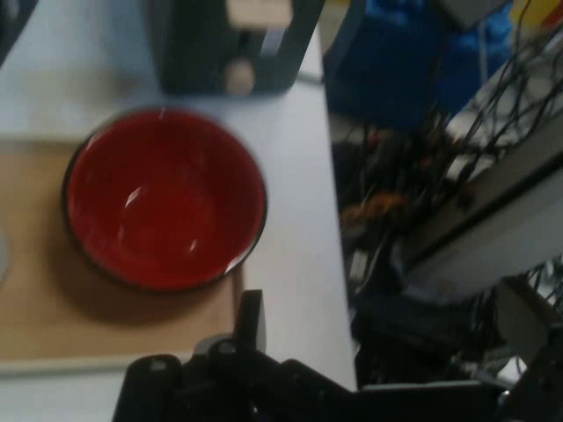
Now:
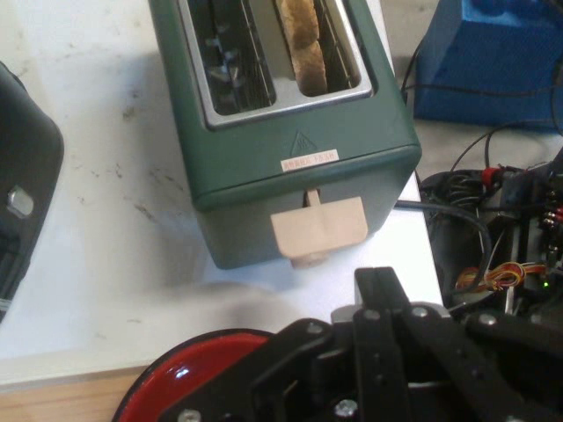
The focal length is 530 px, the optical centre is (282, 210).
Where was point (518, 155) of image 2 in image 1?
hidden
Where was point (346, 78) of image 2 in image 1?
out of view
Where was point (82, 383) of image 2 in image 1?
[41, 152]
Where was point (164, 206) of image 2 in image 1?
[123, 44]
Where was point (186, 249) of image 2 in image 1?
[138, 77]
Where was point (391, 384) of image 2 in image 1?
on the gripper
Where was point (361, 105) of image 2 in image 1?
out of view
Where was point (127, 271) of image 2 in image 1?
[88, 83]
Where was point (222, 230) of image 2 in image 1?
[185, 17]
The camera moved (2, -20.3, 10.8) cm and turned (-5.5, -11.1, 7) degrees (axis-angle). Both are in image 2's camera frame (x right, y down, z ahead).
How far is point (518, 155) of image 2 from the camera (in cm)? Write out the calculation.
In image 1: hidden, so can't triangulate
Estimated depth ≈ 107.3 cm
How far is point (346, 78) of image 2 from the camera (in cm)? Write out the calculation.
In image 1: out of view, so can't triangulate
Estimated depth ≈ 31.0 cm
